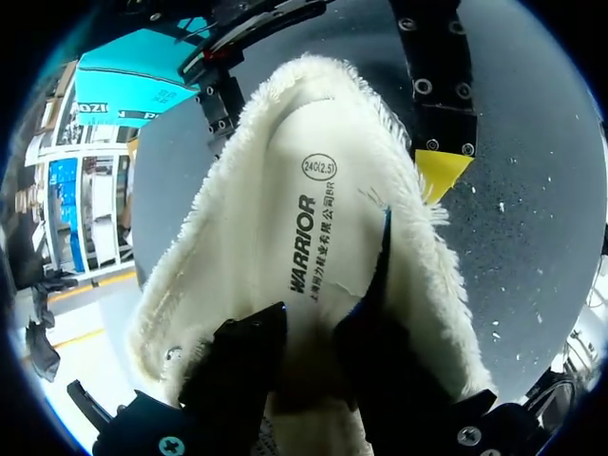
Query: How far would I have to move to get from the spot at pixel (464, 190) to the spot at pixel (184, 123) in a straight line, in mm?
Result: roughly 260 mm
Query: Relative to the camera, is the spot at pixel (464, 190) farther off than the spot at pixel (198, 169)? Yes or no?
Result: no
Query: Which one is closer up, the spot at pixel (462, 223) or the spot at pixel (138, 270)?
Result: the spot at pixel (462, 223)
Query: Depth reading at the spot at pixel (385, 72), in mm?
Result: roughly 80 mm
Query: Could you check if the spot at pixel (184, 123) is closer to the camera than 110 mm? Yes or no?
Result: no
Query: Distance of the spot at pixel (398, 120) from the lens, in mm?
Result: roughly 84 mm
